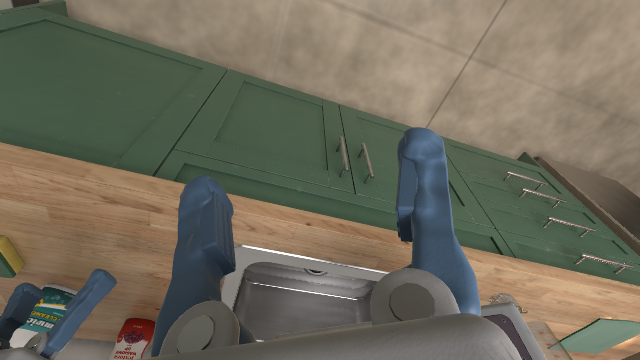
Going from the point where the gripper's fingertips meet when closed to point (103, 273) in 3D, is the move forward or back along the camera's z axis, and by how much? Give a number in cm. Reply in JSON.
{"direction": "forward", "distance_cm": 15.6}

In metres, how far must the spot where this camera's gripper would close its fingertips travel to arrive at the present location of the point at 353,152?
0.81

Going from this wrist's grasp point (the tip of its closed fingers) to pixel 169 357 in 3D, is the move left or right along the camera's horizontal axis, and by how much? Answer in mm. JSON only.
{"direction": "left", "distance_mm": 22}

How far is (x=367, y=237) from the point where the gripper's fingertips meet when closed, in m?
0.48

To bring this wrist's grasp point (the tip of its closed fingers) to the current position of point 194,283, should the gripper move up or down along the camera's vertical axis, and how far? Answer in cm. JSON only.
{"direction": "down", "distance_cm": 3.3}

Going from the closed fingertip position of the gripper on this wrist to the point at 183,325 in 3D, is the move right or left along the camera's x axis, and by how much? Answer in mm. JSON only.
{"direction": "left", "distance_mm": 29}

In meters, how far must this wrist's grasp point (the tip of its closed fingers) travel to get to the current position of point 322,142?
0.80

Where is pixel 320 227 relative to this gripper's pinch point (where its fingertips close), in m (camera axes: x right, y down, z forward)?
(0.005, 0.094, 0.434)

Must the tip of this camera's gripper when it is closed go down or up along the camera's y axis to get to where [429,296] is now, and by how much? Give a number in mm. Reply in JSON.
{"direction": "down", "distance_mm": 28}

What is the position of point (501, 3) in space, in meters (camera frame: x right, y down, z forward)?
(0.705, -0.685, 1.124)

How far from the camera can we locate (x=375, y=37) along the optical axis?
118.7 centimetres

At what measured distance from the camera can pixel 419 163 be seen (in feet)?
0.32

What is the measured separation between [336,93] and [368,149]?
1.514 ft

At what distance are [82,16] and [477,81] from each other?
5.412 ft

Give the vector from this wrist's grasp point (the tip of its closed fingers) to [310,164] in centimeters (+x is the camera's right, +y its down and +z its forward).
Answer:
(-2.2, -4.0, 67.6)

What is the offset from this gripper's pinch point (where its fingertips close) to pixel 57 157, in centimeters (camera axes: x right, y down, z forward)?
(-43.1, -3.4, 35.7)

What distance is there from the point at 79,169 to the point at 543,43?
1627mm

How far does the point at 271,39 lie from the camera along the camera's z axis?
3.877ft

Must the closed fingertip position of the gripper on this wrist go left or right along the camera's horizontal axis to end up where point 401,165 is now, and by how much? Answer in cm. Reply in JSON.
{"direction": "right", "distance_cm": 3.2}

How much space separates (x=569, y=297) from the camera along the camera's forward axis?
73.7 cm
